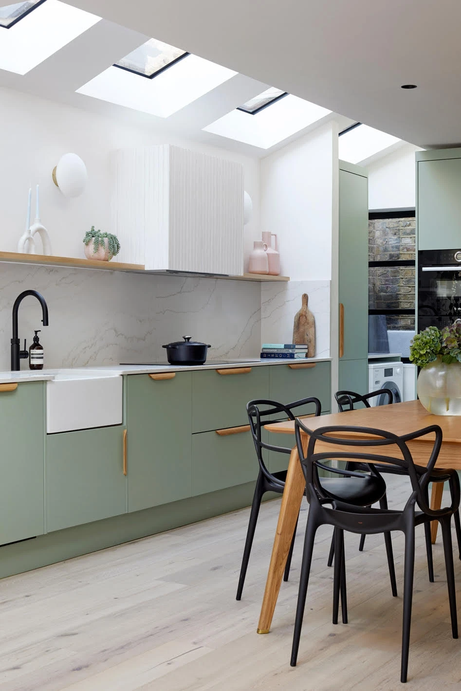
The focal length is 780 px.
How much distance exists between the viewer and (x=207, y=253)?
4883 mm

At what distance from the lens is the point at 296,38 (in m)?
3.37

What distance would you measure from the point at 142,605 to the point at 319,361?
9.25 feet

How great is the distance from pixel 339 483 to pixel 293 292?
2965 mm

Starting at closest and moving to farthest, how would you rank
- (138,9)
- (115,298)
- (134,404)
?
1. (138,9)
2. (134,404)
3. (115,298)

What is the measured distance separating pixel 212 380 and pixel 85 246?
41.4 inches

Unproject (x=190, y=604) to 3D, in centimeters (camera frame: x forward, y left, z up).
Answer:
(311, 16, -103)

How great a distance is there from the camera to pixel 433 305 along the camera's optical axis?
565cm

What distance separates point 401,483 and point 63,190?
3.13 m

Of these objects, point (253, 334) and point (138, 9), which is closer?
point (138, 9)

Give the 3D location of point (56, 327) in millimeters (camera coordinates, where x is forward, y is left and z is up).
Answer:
(4418, 978, 103)

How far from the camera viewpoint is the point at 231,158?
18.9ft

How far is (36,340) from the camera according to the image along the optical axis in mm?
4121

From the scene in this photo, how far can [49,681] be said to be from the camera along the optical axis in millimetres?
2404

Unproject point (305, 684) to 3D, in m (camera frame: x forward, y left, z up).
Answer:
(2.38, -0.23, -1.03)

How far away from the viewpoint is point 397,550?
3912mm

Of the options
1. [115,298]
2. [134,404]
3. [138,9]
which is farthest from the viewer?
[115,298]

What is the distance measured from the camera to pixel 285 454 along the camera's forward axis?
5.40 metres

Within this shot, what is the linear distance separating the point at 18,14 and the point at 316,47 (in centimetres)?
159

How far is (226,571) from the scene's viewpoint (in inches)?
140

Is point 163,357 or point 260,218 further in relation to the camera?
point 260,218

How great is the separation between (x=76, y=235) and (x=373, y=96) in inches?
72.2

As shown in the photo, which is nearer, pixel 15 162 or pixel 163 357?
pixel 15 162
